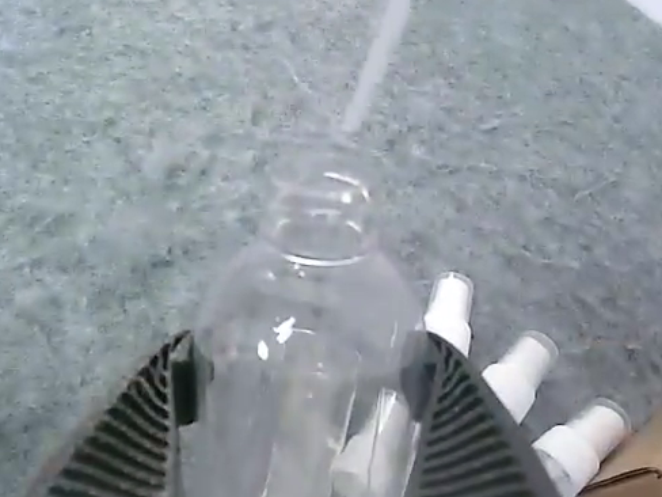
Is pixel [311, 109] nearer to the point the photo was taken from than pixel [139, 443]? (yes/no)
No
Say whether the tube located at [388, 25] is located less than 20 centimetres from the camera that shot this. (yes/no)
No
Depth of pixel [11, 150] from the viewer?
29.4 centimetres from the camera.
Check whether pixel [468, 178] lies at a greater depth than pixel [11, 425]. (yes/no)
Yes
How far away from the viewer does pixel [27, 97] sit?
Roughly 31.1 centimetres.
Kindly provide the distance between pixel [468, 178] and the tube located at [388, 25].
Roughly 12.1 centimetres in a straight line.
